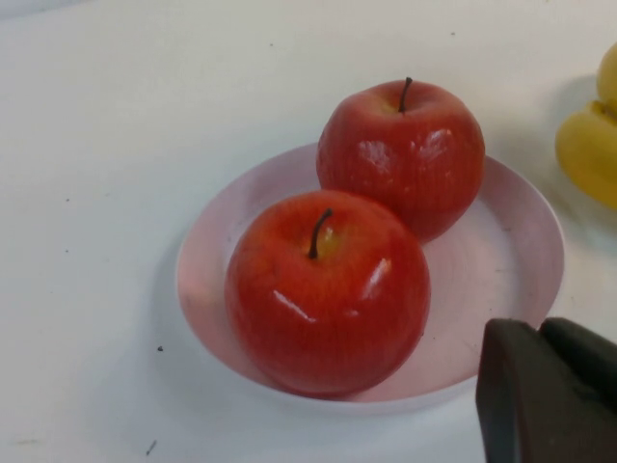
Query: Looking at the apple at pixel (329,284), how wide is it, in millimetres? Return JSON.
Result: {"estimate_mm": 80}
